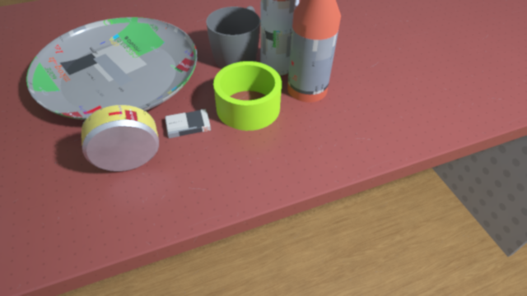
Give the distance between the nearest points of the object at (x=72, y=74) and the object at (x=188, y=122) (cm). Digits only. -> 1.8
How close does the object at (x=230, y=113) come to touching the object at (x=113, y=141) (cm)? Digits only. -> 9.0
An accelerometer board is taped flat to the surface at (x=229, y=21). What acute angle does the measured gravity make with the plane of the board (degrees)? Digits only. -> 4
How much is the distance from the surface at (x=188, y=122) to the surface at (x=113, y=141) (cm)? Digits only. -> 11.7
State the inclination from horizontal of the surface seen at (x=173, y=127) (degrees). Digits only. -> 0
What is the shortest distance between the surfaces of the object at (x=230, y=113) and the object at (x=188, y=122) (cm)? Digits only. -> 1.5
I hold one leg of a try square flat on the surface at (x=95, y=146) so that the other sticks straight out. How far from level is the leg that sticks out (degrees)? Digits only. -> 0
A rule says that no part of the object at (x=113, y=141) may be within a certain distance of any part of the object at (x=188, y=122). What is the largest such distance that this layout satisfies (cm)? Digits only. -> 2.3
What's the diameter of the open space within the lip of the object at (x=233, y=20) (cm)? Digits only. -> 8.0
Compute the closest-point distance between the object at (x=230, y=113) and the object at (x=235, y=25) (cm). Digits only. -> 3.4
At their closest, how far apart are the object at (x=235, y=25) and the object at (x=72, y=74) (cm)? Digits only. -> 2.3
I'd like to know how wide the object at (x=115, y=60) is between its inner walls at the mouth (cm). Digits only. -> 24.5
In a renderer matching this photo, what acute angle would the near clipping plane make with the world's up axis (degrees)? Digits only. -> 49
